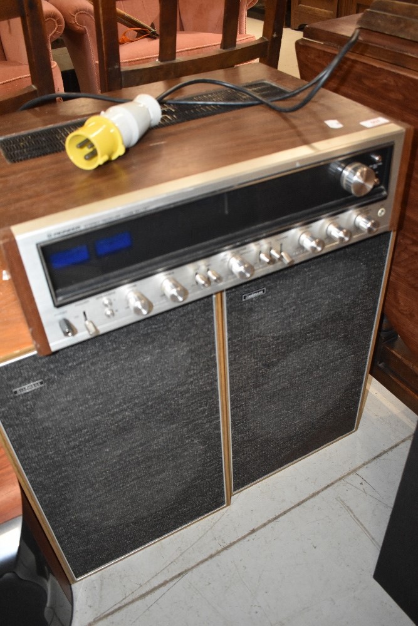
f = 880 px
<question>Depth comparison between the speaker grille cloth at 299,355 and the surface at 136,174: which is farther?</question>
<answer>The speaker grille cloth at 299,355 is further away.</answer>
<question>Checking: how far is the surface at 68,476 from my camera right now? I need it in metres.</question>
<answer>It's roughly 1.200 metres from the lens.</answer>
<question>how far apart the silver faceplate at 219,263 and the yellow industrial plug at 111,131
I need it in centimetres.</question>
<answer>My estimate is 20.9 centimetres.</answer>
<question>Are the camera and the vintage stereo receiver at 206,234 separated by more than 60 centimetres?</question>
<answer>yes</answer>
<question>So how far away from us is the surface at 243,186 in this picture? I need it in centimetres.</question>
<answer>About 106.4 centimetres from the camera.</answer>
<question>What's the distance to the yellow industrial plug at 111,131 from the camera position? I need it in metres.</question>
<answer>1.065 metres.</answer>
